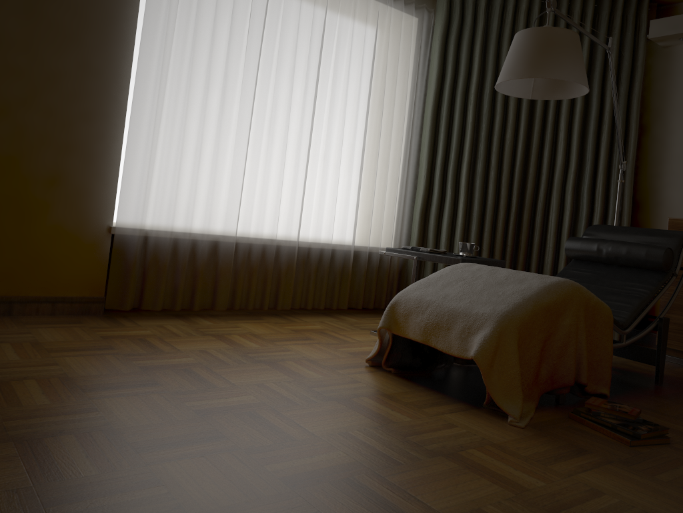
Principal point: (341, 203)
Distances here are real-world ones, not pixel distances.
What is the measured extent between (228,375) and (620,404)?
150 centimetres

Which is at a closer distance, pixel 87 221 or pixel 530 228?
pixel 87 221

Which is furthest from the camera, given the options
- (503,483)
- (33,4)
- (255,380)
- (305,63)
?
(305,63)

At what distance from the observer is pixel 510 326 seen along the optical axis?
220 cm

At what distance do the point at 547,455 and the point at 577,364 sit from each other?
28.0 inches

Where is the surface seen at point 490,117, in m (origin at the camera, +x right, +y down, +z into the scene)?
(1.09, -0.63, 4.32)

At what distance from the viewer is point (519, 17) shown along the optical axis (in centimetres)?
433

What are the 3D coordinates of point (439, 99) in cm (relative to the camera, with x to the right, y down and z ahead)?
(73, -78, 440)

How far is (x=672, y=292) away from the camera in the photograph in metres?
3.68

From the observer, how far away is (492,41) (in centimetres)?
432

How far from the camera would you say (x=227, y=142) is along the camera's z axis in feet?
11.5

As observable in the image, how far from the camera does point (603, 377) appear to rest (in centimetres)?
256

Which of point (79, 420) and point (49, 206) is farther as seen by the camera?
point (49, 206)

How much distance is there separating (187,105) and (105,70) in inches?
17.9

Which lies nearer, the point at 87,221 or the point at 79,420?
the point at 79,420

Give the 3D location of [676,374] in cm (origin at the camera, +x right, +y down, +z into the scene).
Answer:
(188, 96, 331)

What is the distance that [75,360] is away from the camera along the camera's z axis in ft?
7.48

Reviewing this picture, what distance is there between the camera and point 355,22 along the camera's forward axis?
405 cm

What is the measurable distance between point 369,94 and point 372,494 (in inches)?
120

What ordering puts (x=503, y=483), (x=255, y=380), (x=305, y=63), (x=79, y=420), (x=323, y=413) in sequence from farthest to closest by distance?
(x=305, y=63), (x=255, y=380), (x=323, y=413), (x=79, y=420), (x=503, y=483)

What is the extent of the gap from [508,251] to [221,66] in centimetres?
239

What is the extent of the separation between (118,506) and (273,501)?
334 mm

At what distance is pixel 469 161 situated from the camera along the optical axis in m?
4.29
